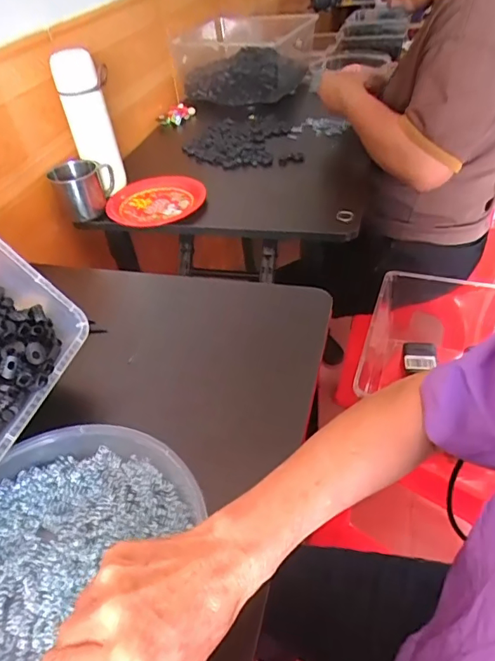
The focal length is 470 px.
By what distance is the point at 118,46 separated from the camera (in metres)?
1.020

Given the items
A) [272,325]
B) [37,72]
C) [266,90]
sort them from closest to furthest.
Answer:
1. [272,325]
2. [37,72]
3. [266,90]

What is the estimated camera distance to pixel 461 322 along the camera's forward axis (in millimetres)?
1102

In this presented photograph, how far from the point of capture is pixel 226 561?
282 mm

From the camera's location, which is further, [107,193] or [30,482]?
[107,193]

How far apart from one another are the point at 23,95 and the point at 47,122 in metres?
0.050

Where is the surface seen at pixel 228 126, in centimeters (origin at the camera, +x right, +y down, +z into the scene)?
(-4.1, -44.9, 104.9)

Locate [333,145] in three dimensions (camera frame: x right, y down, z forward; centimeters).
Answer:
(17.2, -36.9, 95.0)

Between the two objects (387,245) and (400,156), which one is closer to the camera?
(400,156)

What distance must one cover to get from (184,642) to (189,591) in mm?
24

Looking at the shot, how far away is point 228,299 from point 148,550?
42.0 cm

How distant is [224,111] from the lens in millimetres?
1209

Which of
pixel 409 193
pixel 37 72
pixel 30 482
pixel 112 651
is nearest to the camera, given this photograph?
pixel 112 651

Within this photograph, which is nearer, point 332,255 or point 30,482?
point 30,482

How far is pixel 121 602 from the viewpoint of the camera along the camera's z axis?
243 mm

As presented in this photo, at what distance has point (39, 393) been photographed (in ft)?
1.439

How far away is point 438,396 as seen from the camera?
1.109 feet

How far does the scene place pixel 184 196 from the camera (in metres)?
0.845

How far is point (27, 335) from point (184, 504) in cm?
23.0

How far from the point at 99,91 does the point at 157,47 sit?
0.310m

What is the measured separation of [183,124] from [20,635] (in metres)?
1.074

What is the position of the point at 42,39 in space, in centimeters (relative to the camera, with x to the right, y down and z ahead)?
(-31.3, -44.3, 72.5)

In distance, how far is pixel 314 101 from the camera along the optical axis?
45.61 inches
